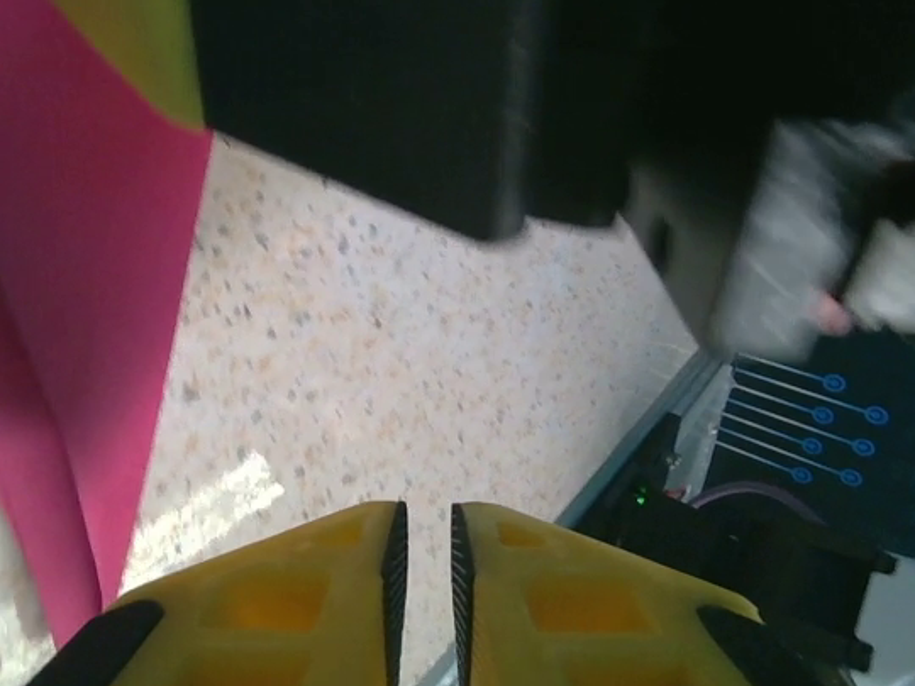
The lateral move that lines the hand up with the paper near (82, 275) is 5.5 cm to the left.
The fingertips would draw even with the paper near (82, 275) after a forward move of 2.4 cm.
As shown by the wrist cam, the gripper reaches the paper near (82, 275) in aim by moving up.
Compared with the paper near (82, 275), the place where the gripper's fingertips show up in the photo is lower.
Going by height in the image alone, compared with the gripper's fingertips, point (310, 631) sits lower.
